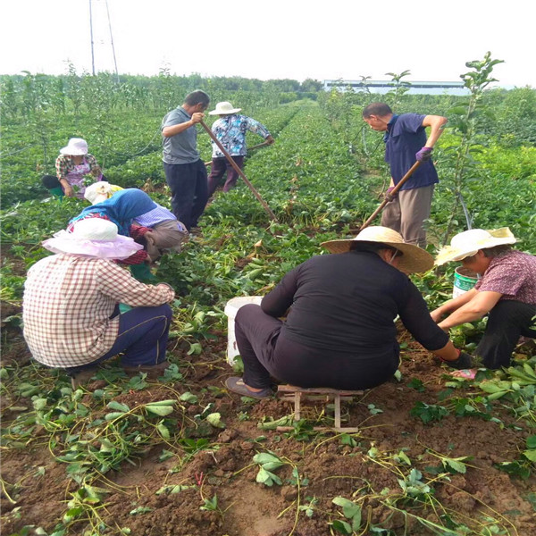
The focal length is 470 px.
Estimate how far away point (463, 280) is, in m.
3.717
